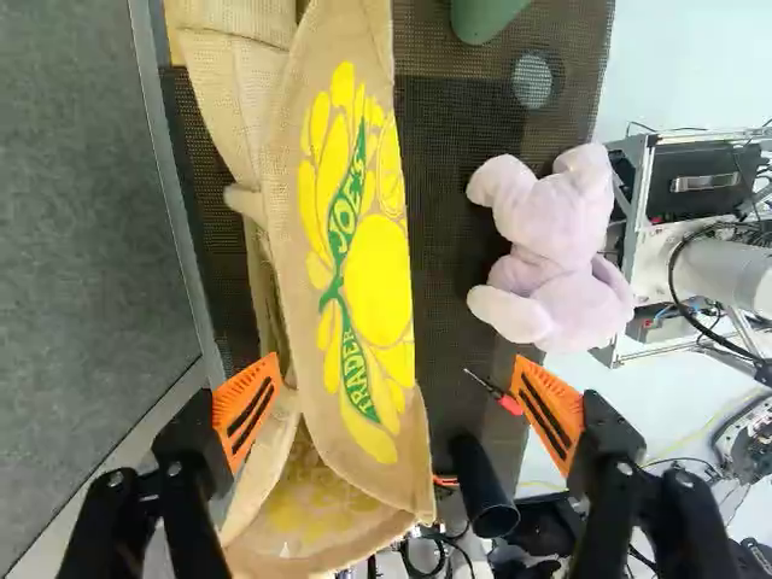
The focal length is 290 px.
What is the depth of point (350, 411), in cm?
27.1
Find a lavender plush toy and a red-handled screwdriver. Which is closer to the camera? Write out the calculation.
Lavender plush toy: at (553, 294), depth ≈ 37.0 cm
Red-handled screwdriver: at (502, 397), depth ≈ 59.6 cm
Compare the depths: 37.0 < 59.6
Closer to the camera: lavender plush toy
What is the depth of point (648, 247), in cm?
61.6
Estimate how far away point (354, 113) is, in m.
0.244
